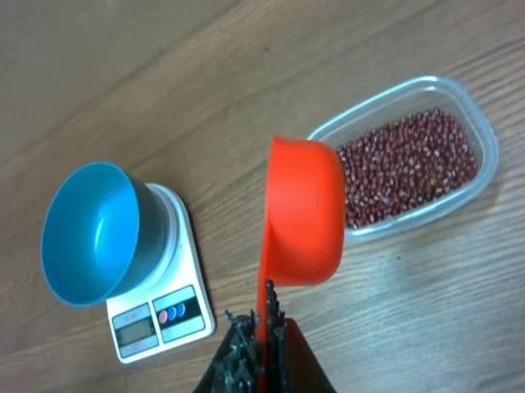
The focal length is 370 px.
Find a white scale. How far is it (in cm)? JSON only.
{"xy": [160, 315], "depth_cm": 45.2}
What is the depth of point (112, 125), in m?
0.598
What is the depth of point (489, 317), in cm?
31.8
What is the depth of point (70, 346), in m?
0.538
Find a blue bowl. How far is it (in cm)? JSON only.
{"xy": [105, 226], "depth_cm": 49.2}
